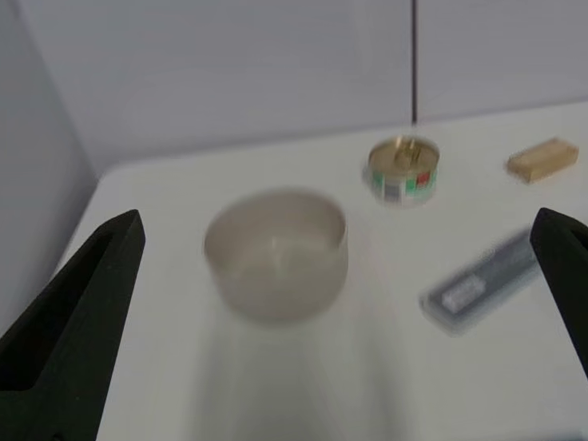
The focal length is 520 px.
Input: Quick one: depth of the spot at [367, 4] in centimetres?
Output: approx. 52.0 centimeters
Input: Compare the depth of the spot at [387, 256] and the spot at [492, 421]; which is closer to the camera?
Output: the spot at [492, 421]
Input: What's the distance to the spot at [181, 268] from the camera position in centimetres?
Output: approx. 47.1 centimeters
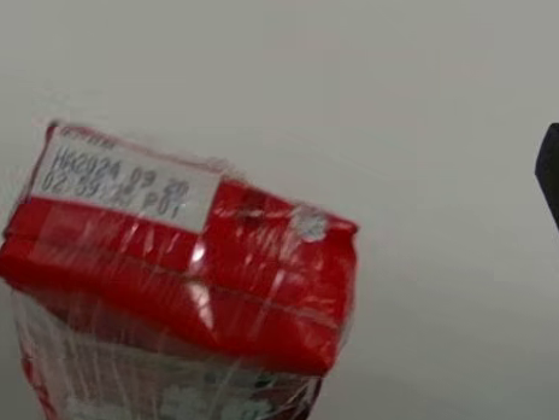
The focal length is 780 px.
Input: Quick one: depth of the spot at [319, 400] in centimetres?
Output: approx. 18.8 centimeters
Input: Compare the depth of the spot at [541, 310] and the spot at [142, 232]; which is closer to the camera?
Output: the spot at [142, 232]
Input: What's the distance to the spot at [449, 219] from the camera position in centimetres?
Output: approx. 21.3 centimeters
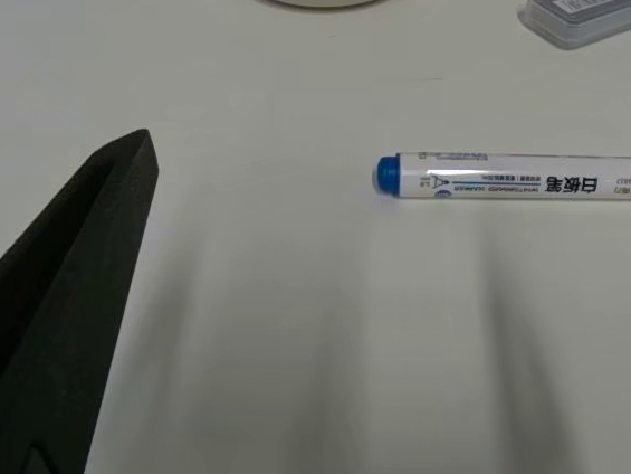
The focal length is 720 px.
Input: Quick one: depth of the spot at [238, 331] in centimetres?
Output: approx. 22.5 centimeters
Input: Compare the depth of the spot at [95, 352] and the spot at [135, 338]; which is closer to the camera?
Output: the spot at [95, 352]
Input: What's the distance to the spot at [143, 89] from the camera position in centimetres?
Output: approx. 32.0 centimeters
